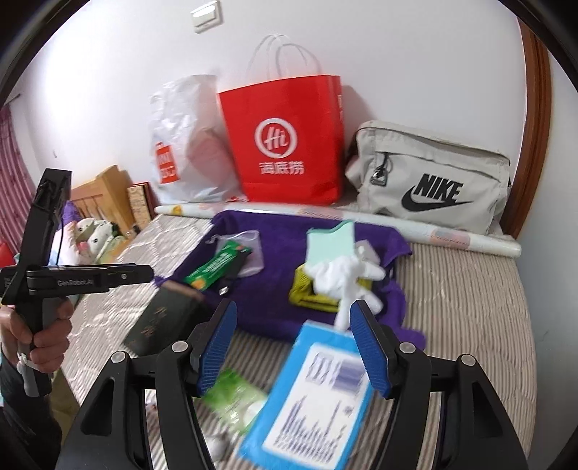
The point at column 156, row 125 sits 401 millimetres from the camera.
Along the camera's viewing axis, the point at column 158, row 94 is 361 millimetres out.
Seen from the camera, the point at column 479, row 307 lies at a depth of 246 millimetres.
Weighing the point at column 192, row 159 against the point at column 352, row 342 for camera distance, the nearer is the point at column 352, row 342.
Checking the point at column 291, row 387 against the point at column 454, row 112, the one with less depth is the point at column 291, row 387.
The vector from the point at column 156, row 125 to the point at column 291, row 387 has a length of 578 millimetres.
